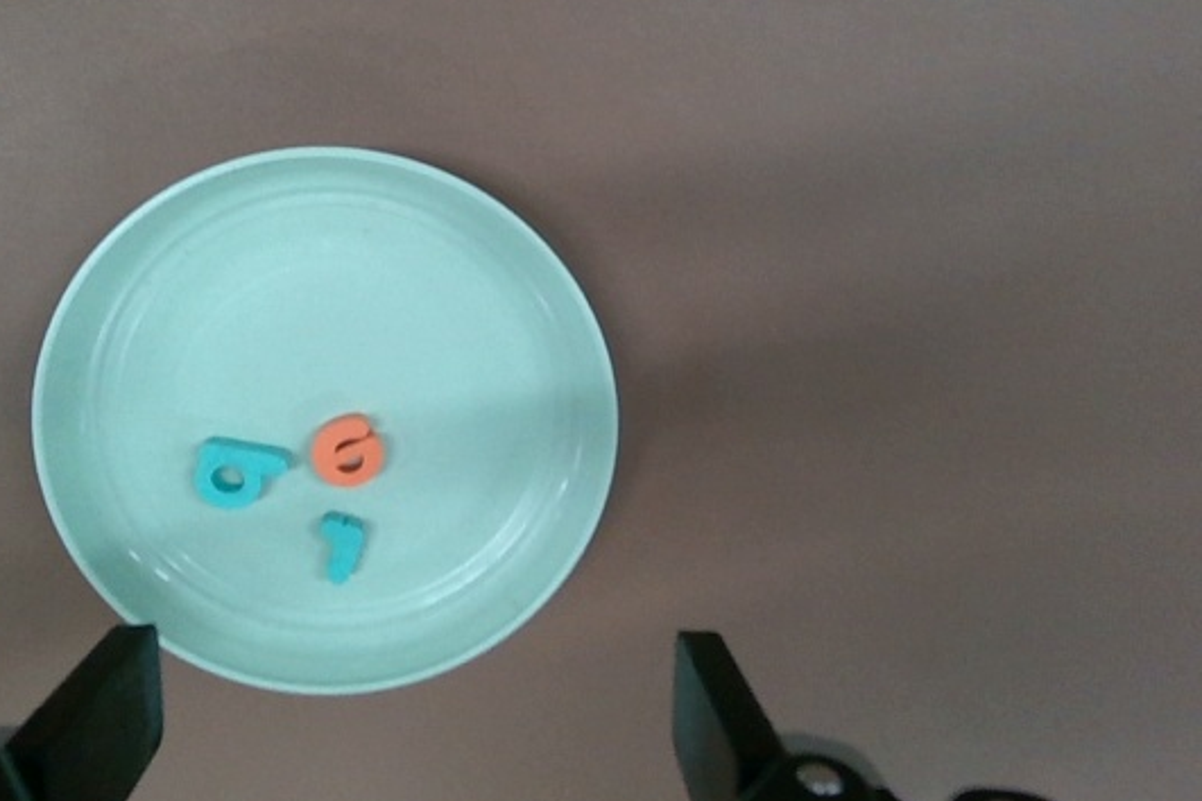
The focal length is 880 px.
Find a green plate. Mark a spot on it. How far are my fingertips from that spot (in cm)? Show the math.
Where the fingertips would meet: at (425, 650), depth ≈ 16.4 cm
Green plate: at (433, 238), depth ≈ 30.6 cm
Forward = object depth - fingertip depth = 30.6 - 16.4 = 14.2 cm
Right of the fingertips ≈ -0.7 cm
Down from the fingertips ≈ -9.2 cm
Straight-line distance = √(forward² + right² + down²) = √(14.2² + (-0.7)² + (-9.2)²) = 16.9 cm
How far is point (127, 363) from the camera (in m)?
0.305
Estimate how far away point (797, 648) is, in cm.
36.7
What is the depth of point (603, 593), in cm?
35.3
